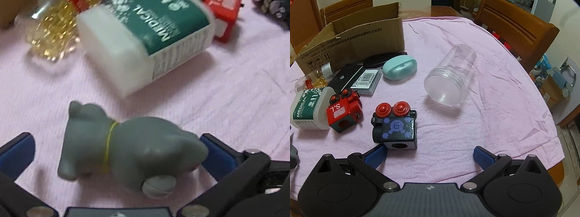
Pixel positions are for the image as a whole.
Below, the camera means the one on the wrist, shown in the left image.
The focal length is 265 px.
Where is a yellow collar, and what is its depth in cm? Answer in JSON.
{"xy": [108, 141], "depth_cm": 12.4}
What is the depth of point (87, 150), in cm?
12.4
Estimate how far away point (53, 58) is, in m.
0.206
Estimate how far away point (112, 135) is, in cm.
12.4
